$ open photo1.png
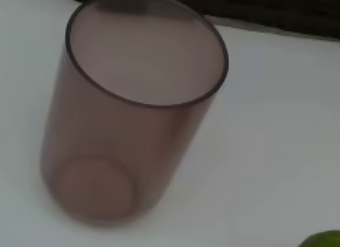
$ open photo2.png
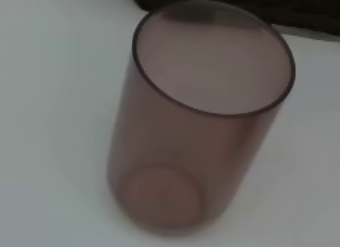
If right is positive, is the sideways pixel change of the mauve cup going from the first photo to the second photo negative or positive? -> positive
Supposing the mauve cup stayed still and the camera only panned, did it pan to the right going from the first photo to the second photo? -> no
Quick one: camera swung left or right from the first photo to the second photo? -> left
